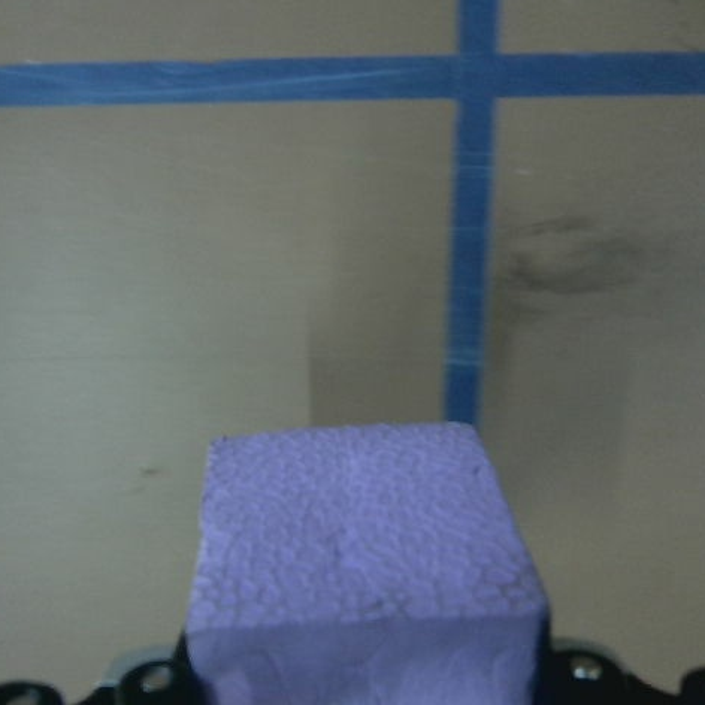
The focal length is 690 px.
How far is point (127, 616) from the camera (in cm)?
22.9
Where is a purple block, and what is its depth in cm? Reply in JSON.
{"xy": [362, 563], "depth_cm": 12.3}
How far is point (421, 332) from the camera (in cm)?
19.3
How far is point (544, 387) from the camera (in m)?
0.198
